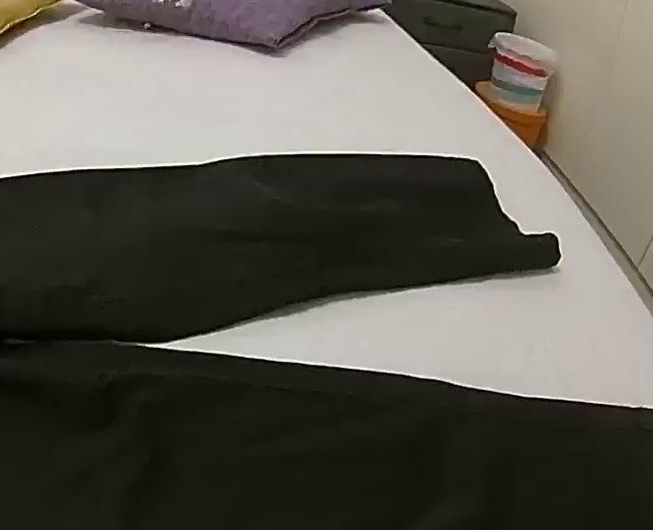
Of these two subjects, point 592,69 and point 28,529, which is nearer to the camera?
point 28,529

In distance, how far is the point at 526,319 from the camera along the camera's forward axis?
1.579 ft

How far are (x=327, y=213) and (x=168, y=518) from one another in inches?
12.27

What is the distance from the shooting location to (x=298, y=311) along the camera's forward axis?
0.43m

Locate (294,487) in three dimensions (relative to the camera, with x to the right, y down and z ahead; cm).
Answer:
(-1.5, 11.5, 30.6)

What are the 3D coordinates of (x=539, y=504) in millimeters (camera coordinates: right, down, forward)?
(131, 130, 330)

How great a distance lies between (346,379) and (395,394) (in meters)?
0.03

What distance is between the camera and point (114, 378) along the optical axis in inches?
13.49

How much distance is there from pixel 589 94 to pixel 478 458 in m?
1.75

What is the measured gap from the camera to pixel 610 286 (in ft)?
1.83

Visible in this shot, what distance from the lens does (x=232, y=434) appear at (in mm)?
327

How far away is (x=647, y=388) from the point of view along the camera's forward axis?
1.478ft

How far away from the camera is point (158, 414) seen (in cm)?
32.9

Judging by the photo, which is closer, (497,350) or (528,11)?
(497,350)

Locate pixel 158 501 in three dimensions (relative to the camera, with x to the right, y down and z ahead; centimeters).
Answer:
(-8.3, 11.8, 28.4)

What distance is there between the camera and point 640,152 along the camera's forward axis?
157.7cm

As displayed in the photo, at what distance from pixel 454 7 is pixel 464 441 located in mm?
1817

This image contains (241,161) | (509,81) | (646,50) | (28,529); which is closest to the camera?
(28,529)

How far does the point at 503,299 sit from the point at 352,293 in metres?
0.13

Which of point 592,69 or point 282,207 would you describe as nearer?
point 282,207

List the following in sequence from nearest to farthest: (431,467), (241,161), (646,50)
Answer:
1. (431,467)
2. (241,161)
3. (646,50)

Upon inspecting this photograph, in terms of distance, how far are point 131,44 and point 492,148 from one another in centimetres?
52.9

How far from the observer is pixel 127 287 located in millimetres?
414
